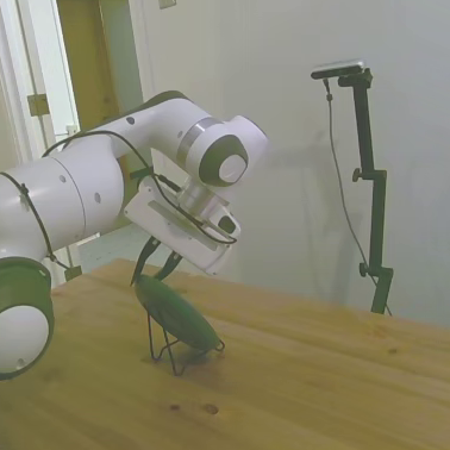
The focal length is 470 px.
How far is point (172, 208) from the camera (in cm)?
80.5
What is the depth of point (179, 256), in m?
0.82
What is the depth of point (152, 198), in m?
0.80
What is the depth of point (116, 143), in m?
0.67
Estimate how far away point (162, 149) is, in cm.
73.5
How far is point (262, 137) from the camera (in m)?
0.76
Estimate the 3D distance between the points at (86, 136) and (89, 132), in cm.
1.6
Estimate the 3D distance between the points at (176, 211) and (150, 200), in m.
0.05
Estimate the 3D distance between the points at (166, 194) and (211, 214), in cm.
8.7
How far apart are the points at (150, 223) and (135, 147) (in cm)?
15.1
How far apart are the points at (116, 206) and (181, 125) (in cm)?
20.4
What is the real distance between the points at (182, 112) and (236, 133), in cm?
8.8
